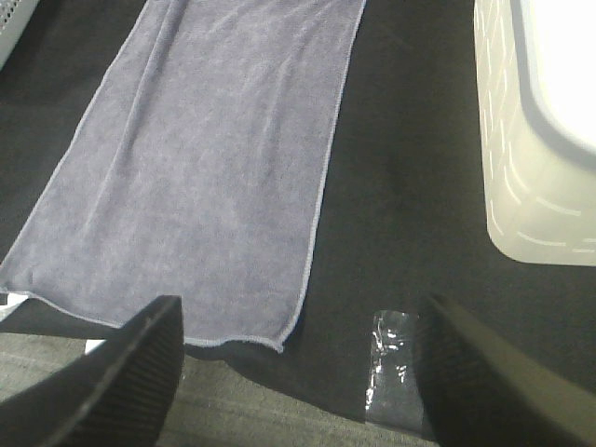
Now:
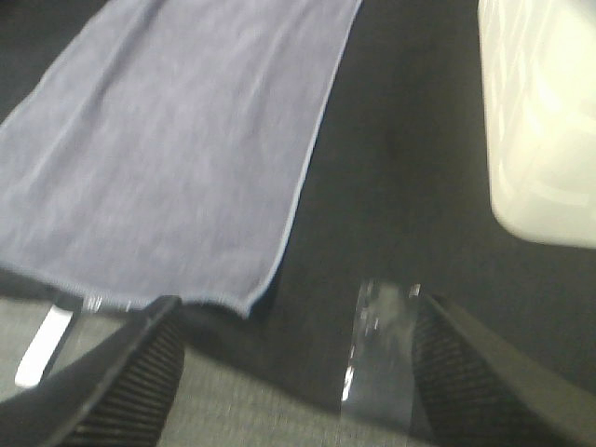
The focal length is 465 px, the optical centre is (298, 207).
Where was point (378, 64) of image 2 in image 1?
[377, 94]
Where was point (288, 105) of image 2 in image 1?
[298, 143]
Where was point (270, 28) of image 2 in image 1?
[275, 62]
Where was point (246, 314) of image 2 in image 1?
[281, 348]
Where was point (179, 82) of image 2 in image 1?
[198, 126]
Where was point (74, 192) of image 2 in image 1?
[123, 243]
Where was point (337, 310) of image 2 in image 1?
[356, 337]
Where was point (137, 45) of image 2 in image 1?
[155, 90]
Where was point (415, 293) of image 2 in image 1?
hidden
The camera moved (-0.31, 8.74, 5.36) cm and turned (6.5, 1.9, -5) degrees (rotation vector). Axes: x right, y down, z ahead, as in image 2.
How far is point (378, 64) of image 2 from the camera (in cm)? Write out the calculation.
In image 1: (377, 94)
Lens distortion: small
Corrected for the turn = (377, 94) rotated by (-6.5, -1.9, 5) degrees = (367, 155)
Disparity in y = 155 − 64 = 91 px
Pixels from centre = 155 − 207 = -52 px
Depth = (focal length × move down − pixels from centre × move ahead) ÷ disparity = (465 × 8.74 − (-52) × 5.36) ÷ 91 = (4064.1 − (-278.72)) ÷ 91 = 4342.82 ÷ 91 = 47.7 cm
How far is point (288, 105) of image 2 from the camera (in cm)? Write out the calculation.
In image 1: (298, 143)
Lens distortion: small
Corrected for the turn = (298, 143) rotated by (-6.5, -1.9, 5) degrees = (286, 196)
Disparity in y = 196 − 105 = 91 px
Pixels from centre = 196 − 207 = -11 px
Depth = (focal length × move down − pixels from centre × move ahead) ÷ disparity = (465 × 8.74 − (-11) × 5.36) ÷ 91 = (4064.1 − (-58.96)) ÷ 91 = 4123.06 ÷ 91 = 45.3 cm
